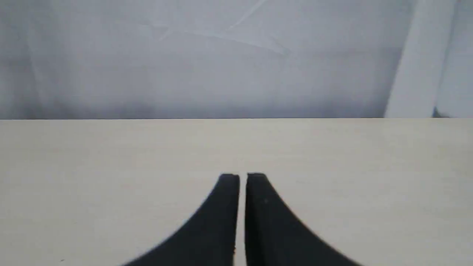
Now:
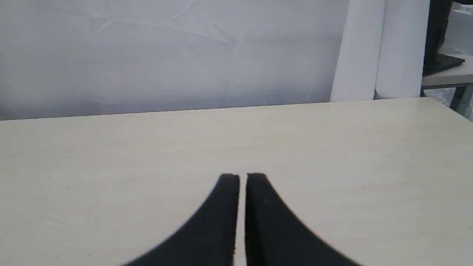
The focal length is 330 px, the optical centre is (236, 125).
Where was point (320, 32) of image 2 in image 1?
[378, 46]
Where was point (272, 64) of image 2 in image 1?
[325, 77]
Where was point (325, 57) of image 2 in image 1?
[382, 72]
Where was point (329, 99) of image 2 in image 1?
[383, 115]
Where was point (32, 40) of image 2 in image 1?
[99, 46]
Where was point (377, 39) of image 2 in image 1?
[440, 56]
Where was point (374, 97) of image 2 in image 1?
[434, 115]
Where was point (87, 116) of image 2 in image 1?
[142, 119]
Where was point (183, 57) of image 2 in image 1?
[236, 66]
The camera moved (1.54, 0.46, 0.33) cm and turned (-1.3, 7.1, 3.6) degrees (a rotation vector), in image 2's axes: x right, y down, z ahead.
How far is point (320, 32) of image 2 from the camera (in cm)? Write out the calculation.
In image 1: (378, 46)
Lens distortion: small
Without the rotation = (378, 46) rotated by (1.3, -7.1, -3.6) degrees = (327, 34)
Parallax in x = 327 - 320 = 7 px, too small to triangulate
Depth ~ 69.7 cm
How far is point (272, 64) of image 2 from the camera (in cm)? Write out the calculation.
In image 1: (325, 77)
Lens distortion: small
Without the rotation = (325, 77) rotated by (1.3, -7.1, -3.6) degrees = (279, 66)
Parallax in x = 279 - 272 = 7 px, too small to triangulate
Depth ~ 71.8 cm
